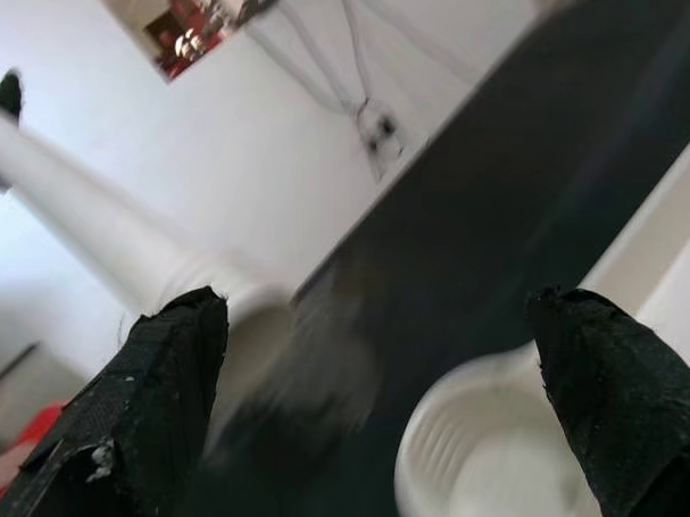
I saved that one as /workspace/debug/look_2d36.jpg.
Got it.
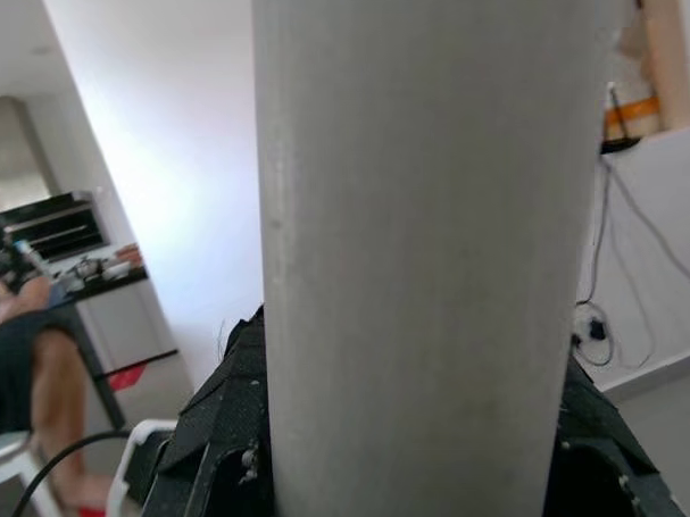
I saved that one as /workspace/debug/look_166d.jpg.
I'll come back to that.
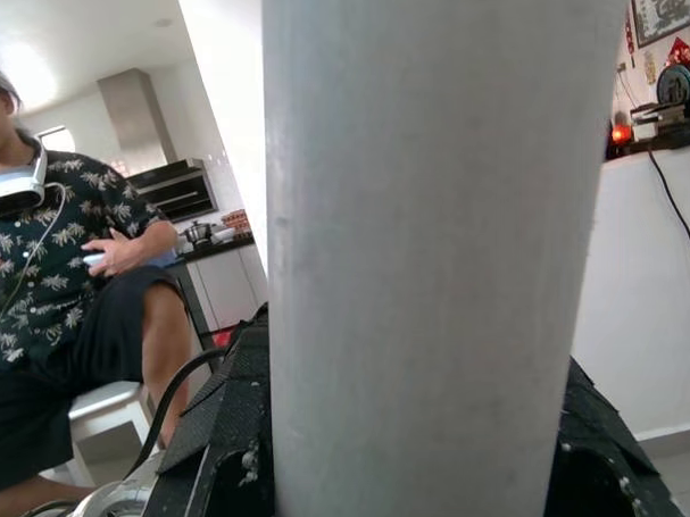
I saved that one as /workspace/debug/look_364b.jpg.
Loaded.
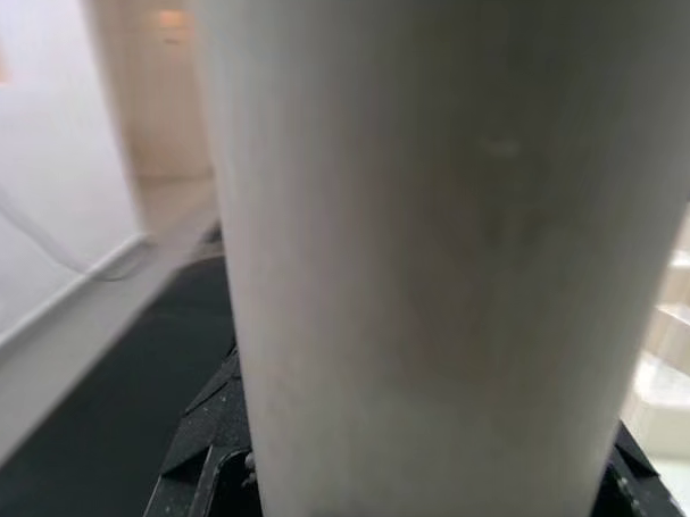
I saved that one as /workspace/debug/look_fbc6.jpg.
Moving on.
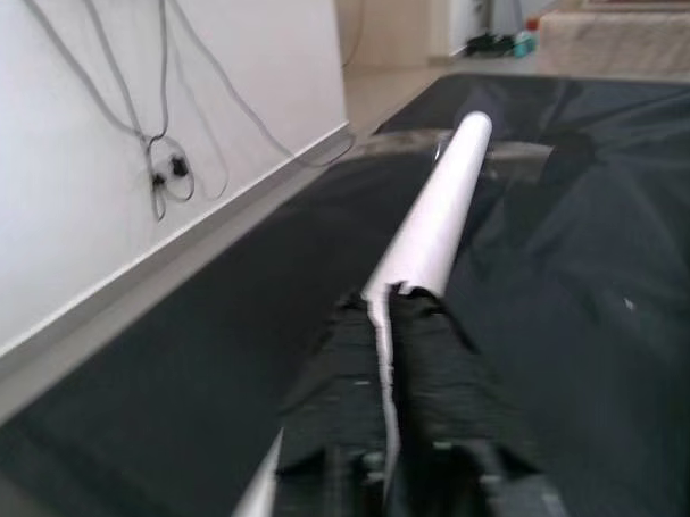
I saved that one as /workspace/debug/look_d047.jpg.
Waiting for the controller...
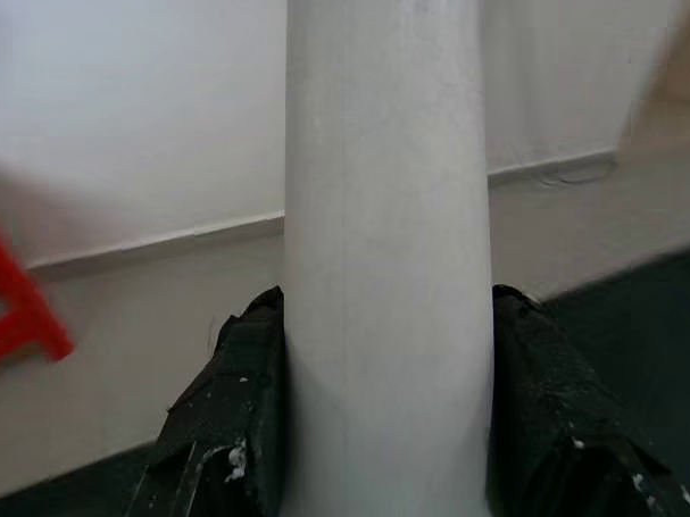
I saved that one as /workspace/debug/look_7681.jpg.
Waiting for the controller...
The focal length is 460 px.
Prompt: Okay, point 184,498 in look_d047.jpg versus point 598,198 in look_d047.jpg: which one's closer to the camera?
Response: point 184,498 in look_d047.jpg

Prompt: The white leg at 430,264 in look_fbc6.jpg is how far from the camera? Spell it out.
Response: forty-five millimetres

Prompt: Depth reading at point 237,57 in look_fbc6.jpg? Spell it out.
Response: forty-four millimetres

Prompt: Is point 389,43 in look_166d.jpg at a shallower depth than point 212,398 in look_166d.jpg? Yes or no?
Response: yes

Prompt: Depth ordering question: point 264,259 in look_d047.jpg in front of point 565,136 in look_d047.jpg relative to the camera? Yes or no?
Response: yes

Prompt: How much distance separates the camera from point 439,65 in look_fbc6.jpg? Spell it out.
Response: forty millimetres

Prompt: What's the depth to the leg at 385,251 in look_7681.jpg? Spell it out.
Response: sixty-eight millimetres

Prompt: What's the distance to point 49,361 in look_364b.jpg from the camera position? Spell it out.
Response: one thousand one hundred one millimetres

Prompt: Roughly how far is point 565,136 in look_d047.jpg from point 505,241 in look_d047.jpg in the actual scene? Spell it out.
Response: one hundred sixty-three millimetres

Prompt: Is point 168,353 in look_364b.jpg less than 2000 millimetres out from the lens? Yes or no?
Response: yes

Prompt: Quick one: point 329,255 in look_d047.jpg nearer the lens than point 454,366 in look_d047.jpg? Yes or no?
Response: no

